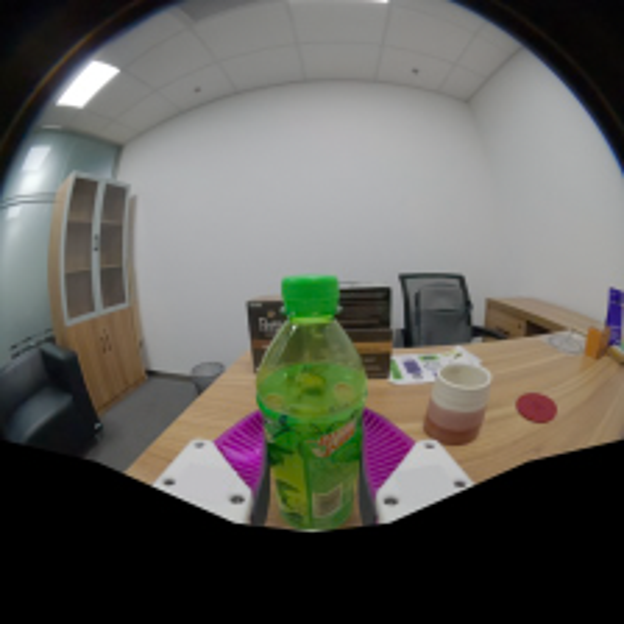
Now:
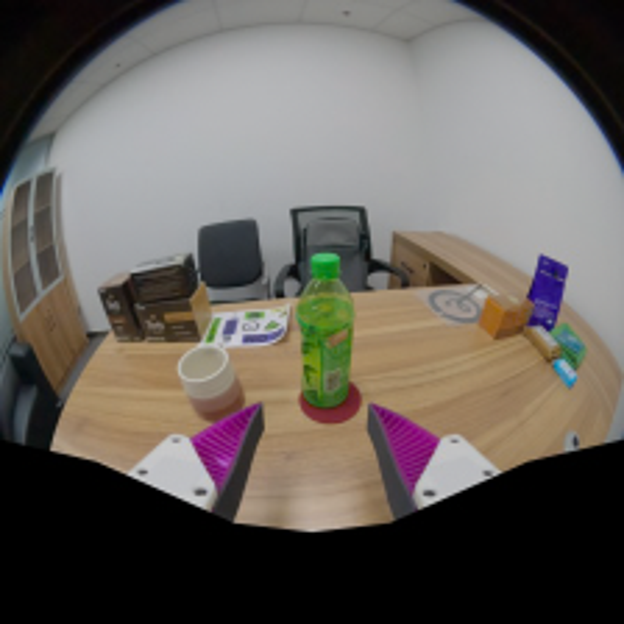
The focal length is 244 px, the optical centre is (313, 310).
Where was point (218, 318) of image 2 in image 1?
[394, 360]
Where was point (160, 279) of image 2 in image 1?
[359, 302]
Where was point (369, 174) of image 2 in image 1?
[459, 243]
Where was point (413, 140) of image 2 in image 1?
[491, 208]
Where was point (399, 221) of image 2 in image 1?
[485, 290]
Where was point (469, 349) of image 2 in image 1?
[586, 367]
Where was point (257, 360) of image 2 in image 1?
hidden
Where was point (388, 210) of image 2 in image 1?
[476, 279]
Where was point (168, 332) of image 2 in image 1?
hidden
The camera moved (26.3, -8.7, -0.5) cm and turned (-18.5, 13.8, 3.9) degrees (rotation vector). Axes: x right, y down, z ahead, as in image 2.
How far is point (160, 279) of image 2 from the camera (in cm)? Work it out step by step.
Same point in image 1: (359, 302)
Lens distortion: too large to triangulate
Depth ~ 38.9 cm
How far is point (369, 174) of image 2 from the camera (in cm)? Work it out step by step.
Same point in image 1: (459, 243)
Lens distortion: too large to triangulate
Depth ~ 145.3 cm
